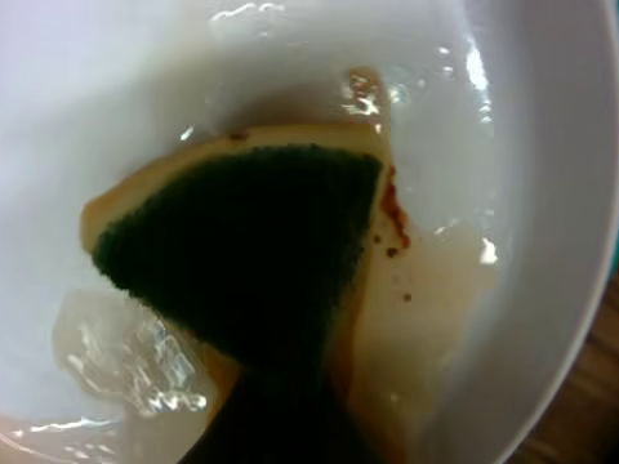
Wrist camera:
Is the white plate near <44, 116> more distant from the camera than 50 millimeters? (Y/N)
Y

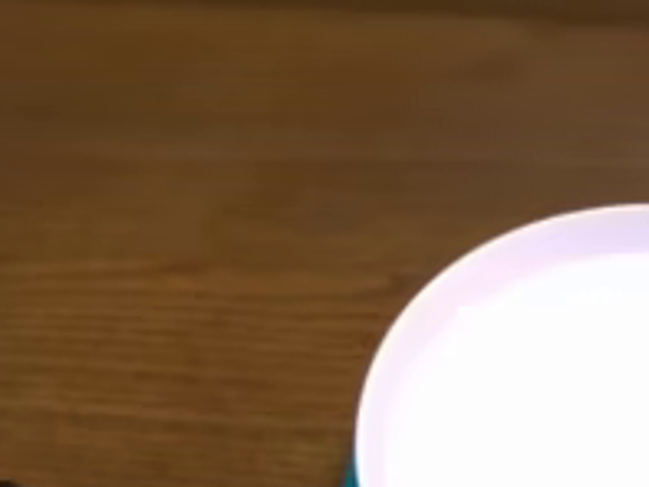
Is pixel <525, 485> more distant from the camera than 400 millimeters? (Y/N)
N

